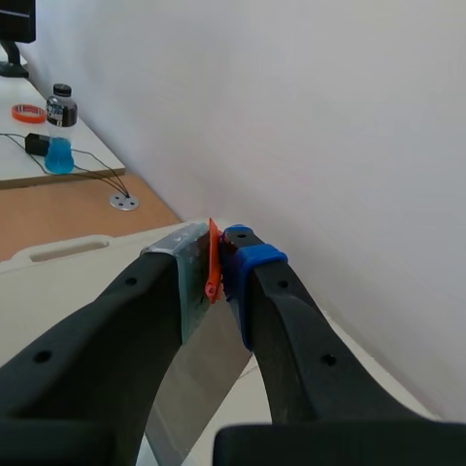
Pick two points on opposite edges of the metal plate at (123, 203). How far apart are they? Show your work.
Physical size ≈ 7.3 cm
Opposite edges: (109, 199), (138, 206)
Apparent size = √((138 - 109)² + (206 - 199)²) = 30 px
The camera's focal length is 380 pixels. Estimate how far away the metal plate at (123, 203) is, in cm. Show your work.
Distance = focal length · physical size / apparent size = 380 · 7.3 / 30 = 92.5 cm
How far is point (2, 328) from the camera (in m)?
0.389
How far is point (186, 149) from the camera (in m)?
0.923
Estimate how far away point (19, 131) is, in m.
1.069
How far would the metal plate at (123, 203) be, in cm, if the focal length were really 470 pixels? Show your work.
Distance = focal length · physical size / apparent size = 470 · 7.3 / 30 = 114.4 cm
